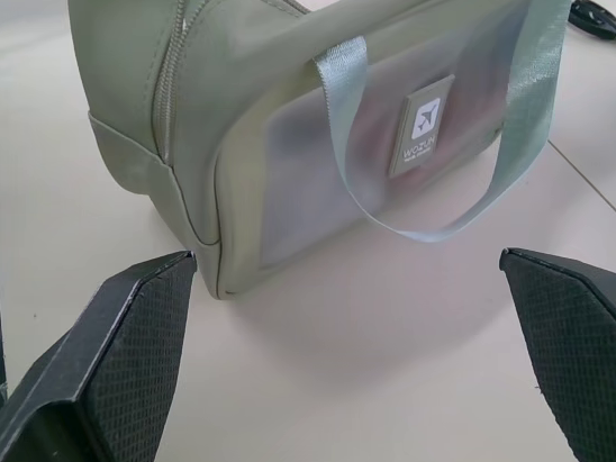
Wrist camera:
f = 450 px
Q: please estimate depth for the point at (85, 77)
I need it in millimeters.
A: Maybe 175mm.
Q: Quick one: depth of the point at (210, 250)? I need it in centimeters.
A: Approximately 19.6cm.
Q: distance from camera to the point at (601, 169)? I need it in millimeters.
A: Its depth is about 341mm.
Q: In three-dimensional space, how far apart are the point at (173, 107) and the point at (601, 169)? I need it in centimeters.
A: roughly 33.0cm
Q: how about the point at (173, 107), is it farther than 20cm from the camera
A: nope
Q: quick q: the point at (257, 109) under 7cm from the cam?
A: nope
